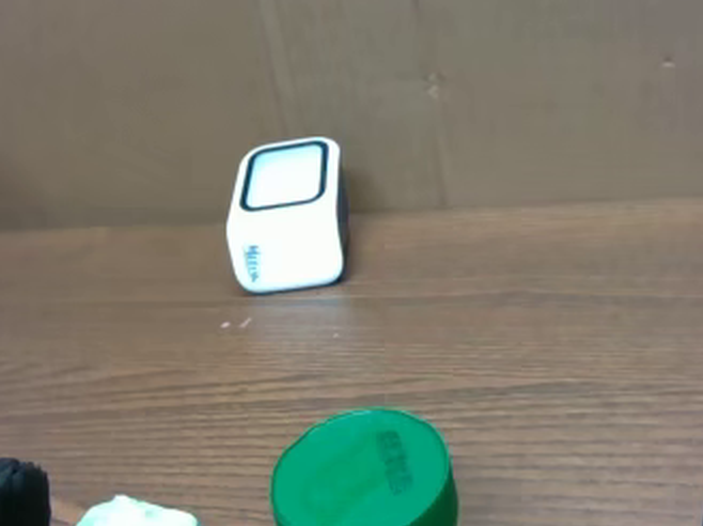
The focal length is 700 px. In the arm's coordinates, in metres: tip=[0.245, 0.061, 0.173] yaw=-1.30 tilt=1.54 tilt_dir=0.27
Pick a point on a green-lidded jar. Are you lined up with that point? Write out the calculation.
Green-lidded jar: at (364, 482)
Where the gripper would land if it went straight down: below the image
Error right in the image ≈ -0.023 m
Error up in the image ≈ 0.110 m
Image right, in the arm's axes = (cos(yaw), sin(yaw)) = (cos(-1.30), sin(-1.30)) = (0.267, -0.964)
Image up, in the arm's axes = (-sin(yaw), cos(yaw)) = (0.964, 0.267)
Move = error right · image right + error up · image up = -0.023 · (0.267, -0.964) + 0.110 · (0.964, 0.267) = (0.100, 0.052) m
Goal = tip + move = (0.245, 0.061) + (0.100, 0.052) = (0.345, 0.113) m
Distance to move = √(0.100² + 0.052²) = 0.113 m
Lined up (within 0.02 m)? 0.113 ≥ 0.02, so no
